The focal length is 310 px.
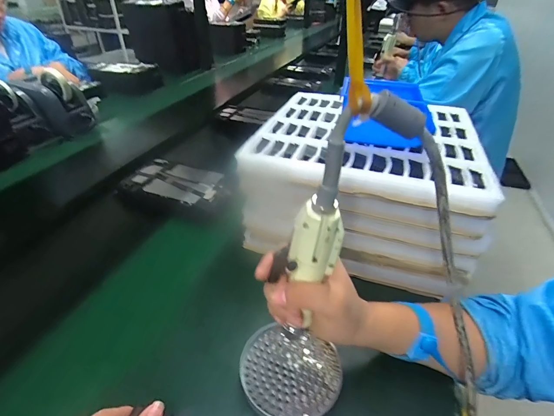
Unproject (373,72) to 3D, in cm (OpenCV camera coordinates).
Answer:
(34.0, -47.8, 109.6)

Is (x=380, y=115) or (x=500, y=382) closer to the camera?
(x=380, y=115)

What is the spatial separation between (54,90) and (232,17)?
129.5cm

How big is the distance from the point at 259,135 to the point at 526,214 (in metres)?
1.053

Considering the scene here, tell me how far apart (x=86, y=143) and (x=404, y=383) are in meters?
1.025

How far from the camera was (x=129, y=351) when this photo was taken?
47.3 cm

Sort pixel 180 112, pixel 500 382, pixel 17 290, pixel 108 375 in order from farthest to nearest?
pixel 180 112
pixel 17 290
pixel 108 375
pixel 500 382

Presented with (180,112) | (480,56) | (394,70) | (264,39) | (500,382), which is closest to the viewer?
(500,382)

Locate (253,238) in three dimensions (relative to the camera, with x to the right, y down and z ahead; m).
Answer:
(-0.039, 0.051, 0.521)

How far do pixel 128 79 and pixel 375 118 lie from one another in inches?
46.80

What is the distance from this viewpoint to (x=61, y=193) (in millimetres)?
924

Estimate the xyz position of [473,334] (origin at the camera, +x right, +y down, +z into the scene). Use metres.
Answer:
(0.213, 0.137, 0.336)

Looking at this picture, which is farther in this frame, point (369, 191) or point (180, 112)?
point (180, 112)

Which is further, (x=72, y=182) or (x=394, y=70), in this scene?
(x=394, y=70)

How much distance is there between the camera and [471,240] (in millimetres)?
390

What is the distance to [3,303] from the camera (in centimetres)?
81.7

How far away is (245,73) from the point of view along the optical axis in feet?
5.608

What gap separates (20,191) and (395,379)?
97.2 centimetres

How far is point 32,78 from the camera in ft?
2.802

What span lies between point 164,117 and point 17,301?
0.827 m

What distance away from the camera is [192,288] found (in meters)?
0.511

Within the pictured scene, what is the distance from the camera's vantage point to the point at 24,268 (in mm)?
856

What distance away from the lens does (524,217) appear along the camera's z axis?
41.70 inches
